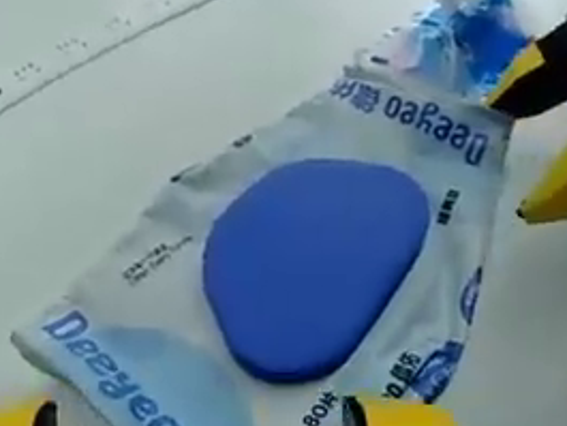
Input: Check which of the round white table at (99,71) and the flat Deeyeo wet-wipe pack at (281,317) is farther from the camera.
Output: the round white table
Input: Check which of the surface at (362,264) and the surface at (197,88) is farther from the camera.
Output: the surface at (197,88)
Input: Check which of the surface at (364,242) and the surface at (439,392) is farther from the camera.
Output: the surface at (364,242)
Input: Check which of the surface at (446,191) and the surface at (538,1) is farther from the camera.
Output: the surface at (538,1)
